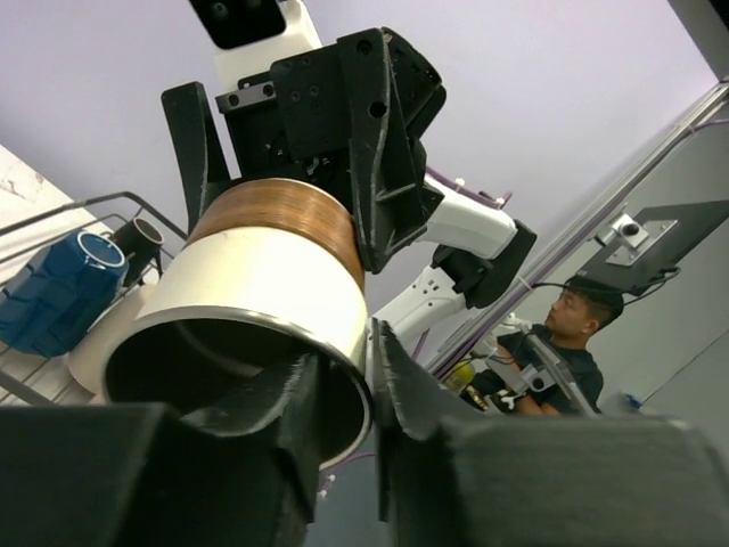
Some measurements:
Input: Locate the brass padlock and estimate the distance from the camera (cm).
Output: can't see any brass padlock
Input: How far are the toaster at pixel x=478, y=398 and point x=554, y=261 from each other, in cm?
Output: not in the image
Input: How far does point x=242, y=104 lie from the point of view of this shot, in cm?
Output: 23.6 cm
Input: How far does the blue cup lie from the point of view of this shot, in cm?
Output: 40.2 cm
